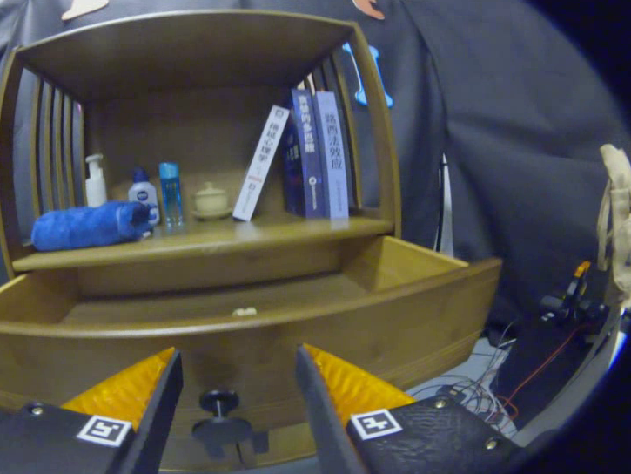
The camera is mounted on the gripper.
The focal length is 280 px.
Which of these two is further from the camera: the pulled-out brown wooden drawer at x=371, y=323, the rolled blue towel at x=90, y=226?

The rolled blue towel

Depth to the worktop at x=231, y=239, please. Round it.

13 inches

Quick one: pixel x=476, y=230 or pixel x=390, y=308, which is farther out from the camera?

Pixel x=476, y=230

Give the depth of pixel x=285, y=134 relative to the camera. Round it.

21 inches

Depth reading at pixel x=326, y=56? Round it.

18 inches

